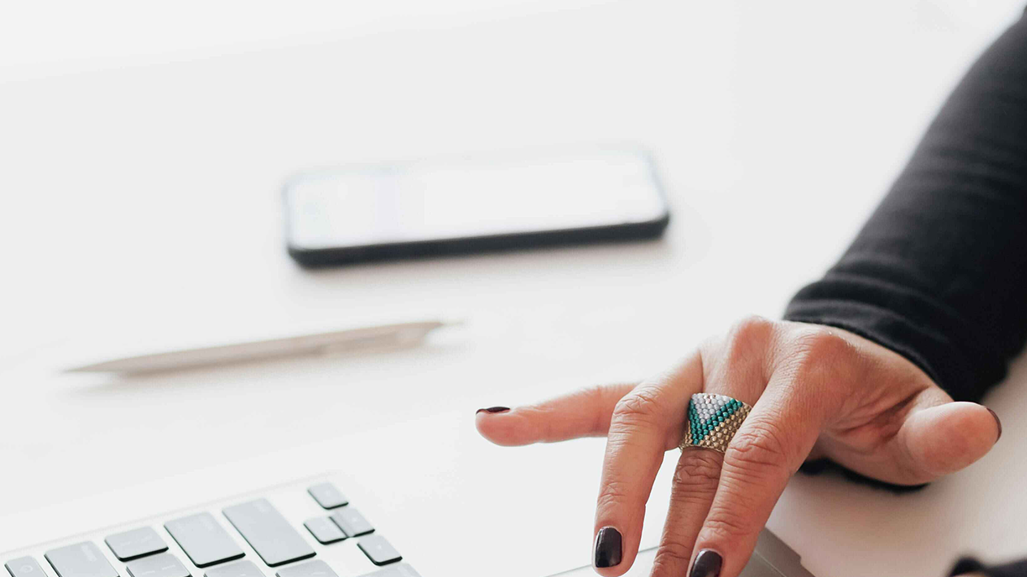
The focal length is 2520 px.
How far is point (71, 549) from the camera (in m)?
0.771
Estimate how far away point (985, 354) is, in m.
0.895
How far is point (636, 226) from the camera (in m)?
0.981
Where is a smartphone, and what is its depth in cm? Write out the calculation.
Location: (474, 205)
Edge pixels: (286, 219), (660, 191)
Apparent span = √((660 - 286)² + (219 - 191)²) = 375 px
Physical span ≈ 14.7 cm
Depth = focal length × physical span / apparent span = 2520 × 14.7 / 375 = 98.8 cm
